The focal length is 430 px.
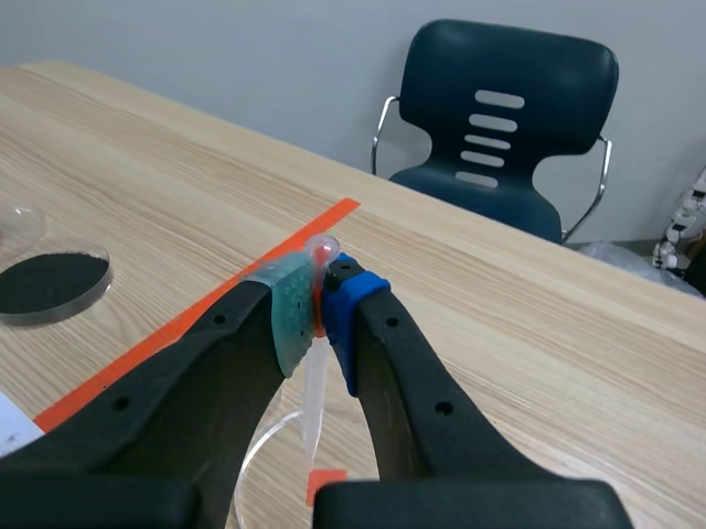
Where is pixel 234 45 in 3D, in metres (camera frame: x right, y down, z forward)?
(-0.288, -0.497, 0.982)

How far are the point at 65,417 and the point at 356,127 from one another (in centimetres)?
100.7

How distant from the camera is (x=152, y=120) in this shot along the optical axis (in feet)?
1.89

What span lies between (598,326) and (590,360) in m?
0.04

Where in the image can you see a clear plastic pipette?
(316, 375)

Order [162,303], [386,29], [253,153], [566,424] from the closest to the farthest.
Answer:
1. [566,424]
2. [162,303]
3. [253,153]
4. [386,29]

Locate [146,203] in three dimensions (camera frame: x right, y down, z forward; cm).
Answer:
(-21.2, -5.8, 42.7)

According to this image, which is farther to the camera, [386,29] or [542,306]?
[386,29]

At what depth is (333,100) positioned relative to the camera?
1.09 metres

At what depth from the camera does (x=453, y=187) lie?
3.586 feet

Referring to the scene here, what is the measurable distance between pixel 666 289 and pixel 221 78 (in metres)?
1.00

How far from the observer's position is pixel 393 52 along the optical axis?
101.8 cm

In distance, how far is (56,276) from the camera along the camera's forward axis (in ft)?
1.10

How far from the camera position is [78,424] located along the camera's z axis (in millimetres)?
59

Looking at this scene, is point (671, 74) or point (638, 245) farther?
point (638, 245)

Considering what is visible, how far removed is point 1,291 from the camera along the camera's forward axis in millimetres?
316

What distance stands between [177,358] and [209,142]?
52.2 centimetres

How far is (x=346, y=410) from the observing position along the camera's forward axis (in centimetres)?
27.0
